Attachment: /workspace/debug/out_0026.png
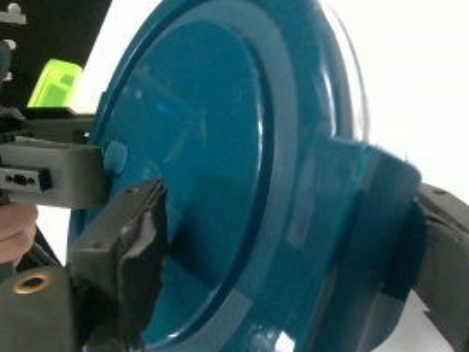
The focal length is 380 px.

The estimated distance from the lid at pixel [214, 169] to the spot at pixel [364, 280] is 4.4 centimeters.
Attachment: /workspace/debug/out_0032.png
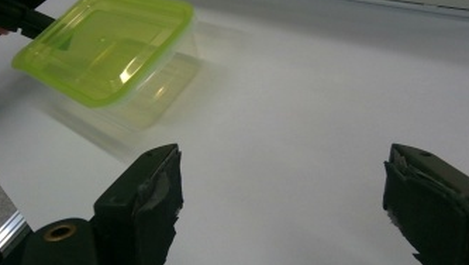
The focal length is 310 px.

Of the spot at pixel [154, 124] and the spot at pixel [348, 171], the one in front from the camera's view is the spot at pixel [348, 171].
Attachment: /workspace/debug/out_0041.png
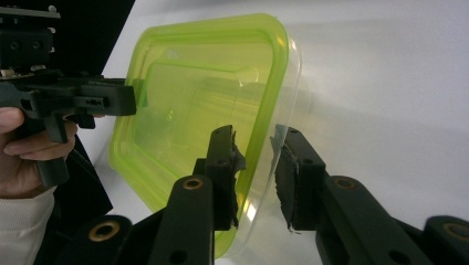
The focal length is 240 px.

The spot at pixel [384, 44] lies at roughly 12.5 centimeters from the camera.
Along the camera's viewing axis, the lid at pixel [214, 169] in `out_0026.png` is 9.3 centimeters out.
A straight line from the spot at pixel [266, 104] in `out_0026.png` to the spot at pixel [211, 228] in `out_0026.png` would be 3.2 centimeters long.
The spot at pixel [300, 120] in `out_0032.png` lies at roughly 20.9 centimeters from the camera.
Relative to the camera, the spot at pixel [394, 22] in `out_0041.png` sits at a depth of 12.5 centimeters.
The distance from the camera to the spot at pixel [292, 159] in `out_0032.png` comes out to 19.5 centimeters.
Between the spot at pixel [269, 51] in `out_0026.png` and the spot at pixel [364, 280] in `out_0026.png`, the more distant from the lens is the spot at pixel [269, 51] in `out_0026.png`.
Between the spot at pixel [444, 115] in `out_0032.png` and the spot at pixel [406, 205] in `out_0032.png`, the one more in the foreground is the spot at pixel [406, 205] in `out_0032.png`.
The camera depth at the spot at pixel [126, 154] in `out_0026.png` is 16.1 centimeters.
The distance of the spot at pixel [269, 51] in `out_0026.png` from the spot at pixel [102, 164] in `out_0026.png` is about 10.2 centimeters.
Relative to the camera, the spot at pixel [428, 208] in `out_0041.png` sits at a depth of 9.6 centimeters.
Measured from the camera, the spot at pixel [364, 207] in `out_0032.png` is 16.2 centimeters away.
